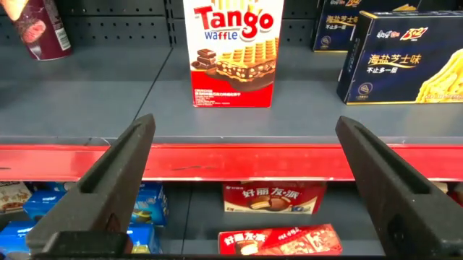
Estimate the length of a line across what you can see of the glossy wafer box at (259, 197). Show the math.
Real span: about 24.2 cm
Edge pixels: (223, 197), (322, 197)
Span in pixels = 322 - 223 = 99 px
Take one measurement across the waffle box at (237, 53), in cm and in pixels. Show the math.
Real span: about 9.4 cm
Edge pixels: (189, 53), (277, 53)
Span in pixels = 277 - 189 = 88 px
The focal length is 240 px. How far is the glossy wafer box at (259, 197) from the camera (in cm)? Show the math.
Depth = focal length * real span / span in pixels = 240 * 24.2 / 99 = 58.7 cm
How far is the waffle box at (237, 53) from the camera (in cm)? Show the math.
Depth = focal length * real span / span in pixels = 240 * 9.4 / 88 = 25.6 cm
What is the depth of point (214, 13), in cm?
22.8
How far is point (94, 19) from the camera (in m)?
0.485
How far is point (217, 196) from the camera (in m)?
0.651
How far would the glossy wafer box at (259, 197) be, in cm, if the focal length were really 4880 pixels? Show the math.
Depth = focal length * real span / span in pixels = 4880 * 24.2 / 99 = 1192.9 cm
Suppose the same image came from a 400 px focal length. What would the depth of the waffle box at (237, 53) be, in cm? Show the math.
Depth = focal length * real span / span in pixels = 400 * 9.4 / 88 = 42.7 cm
